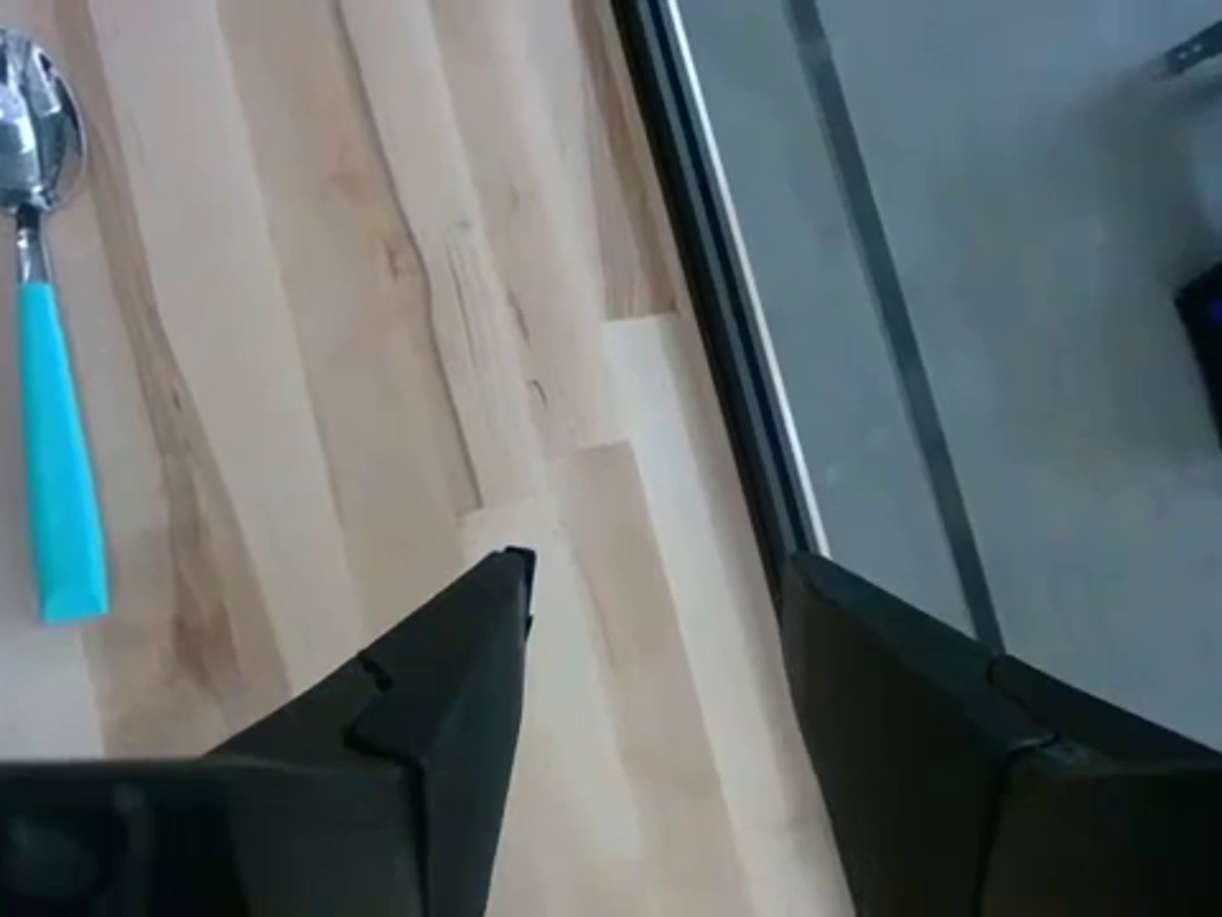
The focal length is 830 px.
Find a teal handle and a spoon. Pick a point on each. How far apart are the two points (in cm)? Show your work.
Teal handle: at (64, 508), depth ≈ 26.0 cm
Spoon: at (14, 128), depth ≈ 26.8 cm
Difference across the image ≈ 12.5 cm
Depth difference = 26.8 - 26.0 = 0.8 cm
Straight-line distance = √(difference across the image² + depth difference²) = √(12.5² + 0.8²) = 12.5 cm
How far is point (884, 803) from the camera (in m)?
0.079
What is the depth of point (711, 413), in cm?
39.2
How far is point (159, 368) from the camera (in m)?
0.289
